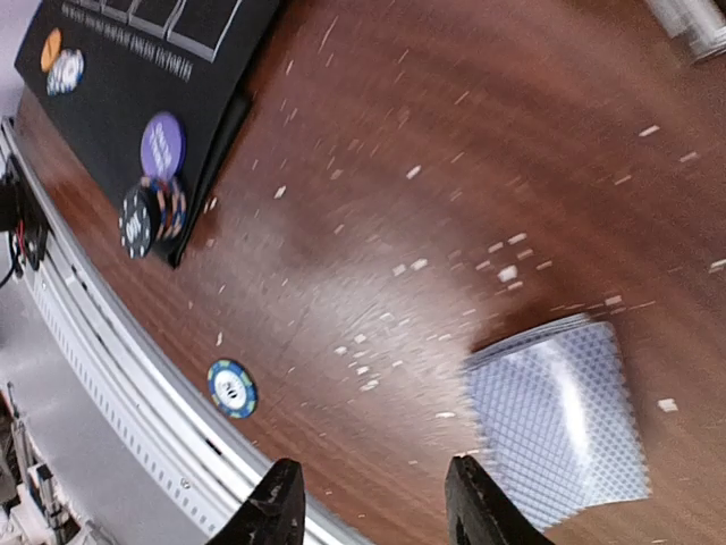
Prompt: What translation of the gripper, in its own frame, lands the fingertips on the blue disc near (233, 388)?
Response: 8.8 centimetres to the left, 7.4 centimetres down, 11.8 centimetres forward

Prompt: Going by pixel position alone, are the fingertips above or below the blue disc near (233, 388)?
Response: below

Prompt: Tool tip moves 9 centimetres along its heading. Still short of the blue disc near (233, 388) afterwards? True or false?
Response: true

